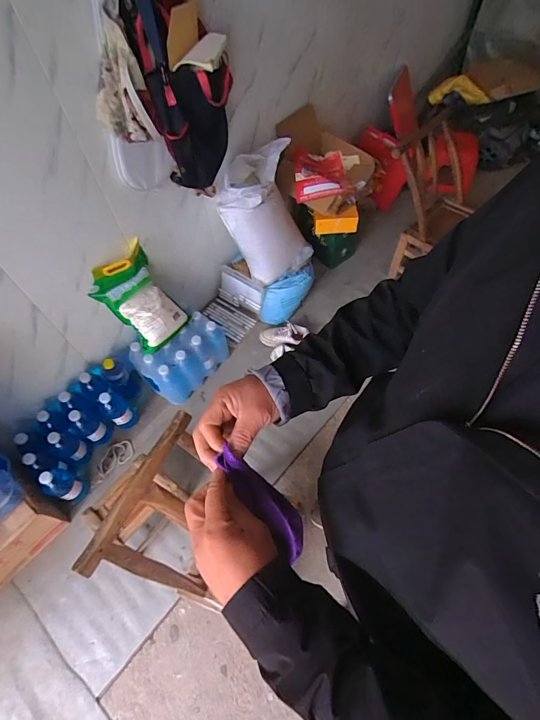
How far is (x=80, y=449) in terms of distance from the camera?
1535 millimetres

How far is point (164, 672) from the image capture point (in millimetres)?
1223

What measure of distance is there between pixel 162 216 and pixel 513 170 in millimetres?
2029

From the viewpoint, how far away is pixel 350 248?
2053 millimetres

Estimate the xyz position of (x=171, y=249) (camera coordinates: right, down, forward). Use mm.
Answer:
(-422, -471, 1581)

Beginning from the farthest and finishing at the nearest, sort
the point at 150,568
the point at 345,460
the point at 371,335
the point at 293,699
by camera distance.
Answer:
the point at 150,568
the point at 371,335
the point at 345,460
the point at 293,699

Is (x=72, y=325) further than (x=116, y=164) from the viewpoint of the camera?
Yes

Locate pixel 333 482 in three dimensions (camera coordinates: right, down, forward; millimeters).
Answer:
(72, 140, 421)

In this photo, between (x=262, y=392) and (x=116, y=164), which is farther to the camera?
(x=116, y=164)

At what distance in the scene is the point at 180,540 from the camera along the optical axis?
1.432 metres

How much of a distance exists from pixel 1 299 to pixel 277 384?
1.172m

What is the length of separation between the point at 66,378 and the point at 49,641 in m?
0.949

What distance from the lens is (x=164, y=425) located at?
1.744 meters

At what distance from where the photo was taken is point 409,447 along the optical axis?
0.993 ft

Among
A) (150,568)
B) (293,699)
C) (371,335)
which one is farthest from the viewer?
(150,568)

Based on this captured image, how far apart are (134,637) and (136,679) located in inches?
4.45

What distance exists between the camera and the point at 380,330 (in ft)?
1.524

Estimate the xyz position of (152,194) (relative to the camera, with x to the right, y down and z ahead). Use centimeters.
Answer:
(-43.0, -60.5, 134.9)

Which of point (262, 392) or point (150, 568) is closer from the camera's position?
point (262, 392)

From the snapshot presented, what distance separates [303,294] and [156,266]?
2.319 feet

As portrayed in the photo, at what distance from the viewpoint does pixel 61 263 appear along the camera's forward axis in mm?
1263

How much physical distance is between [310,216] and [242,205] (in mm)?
579

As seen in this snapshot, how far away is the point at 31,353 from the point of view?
4.536 feet
